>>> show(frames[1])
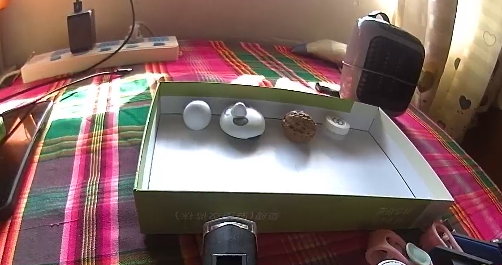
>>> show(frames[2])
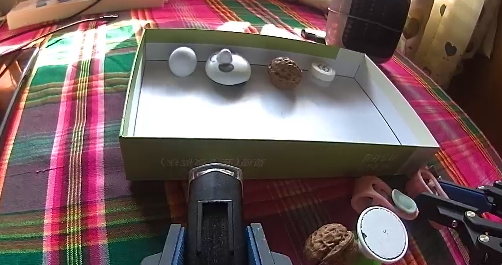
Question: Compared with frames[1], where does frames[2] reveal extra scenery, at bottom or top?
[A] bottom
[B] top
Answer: A

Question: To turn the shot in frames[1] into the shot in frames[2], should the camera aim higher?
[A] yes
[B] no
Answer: B

